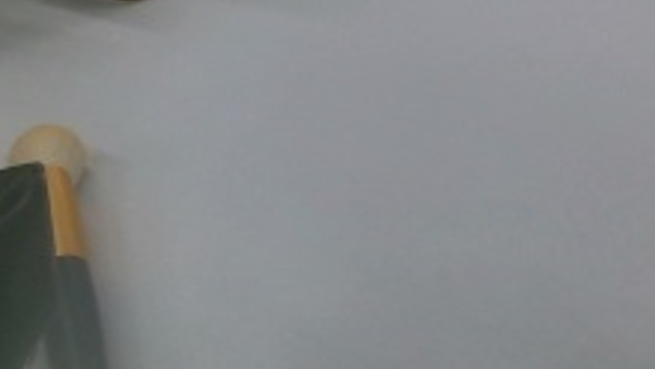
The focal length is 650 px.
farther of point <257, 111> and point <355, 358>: point <257, 111>
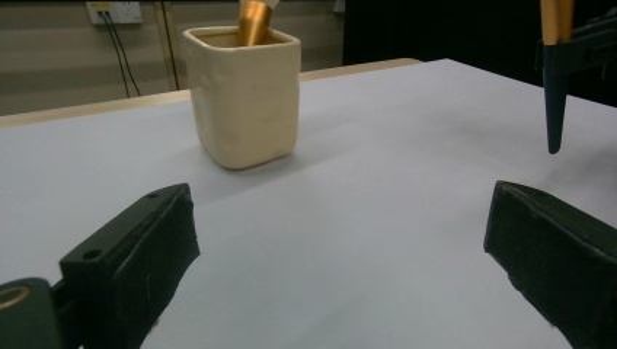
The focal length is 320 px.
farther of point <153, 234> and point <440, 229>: point <440, 229>
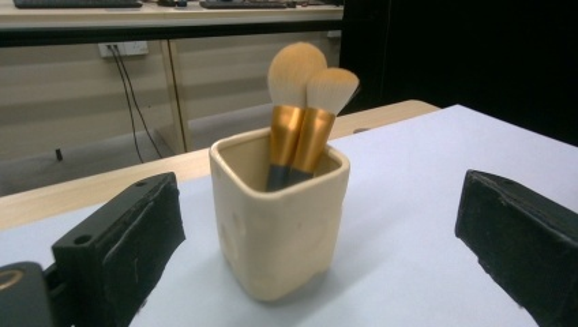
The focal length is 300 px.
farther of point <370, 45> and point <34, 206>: point <370, 45>
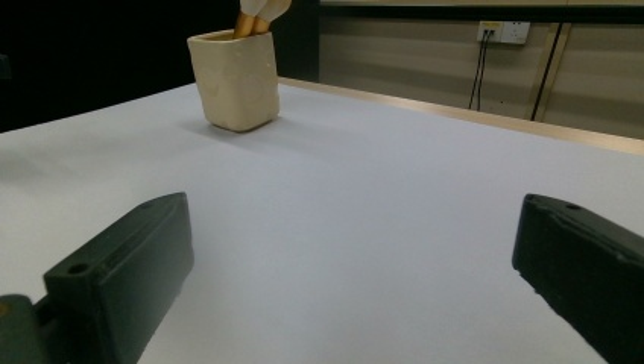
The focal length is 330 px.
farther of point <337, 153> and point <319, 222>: point <337, 153>
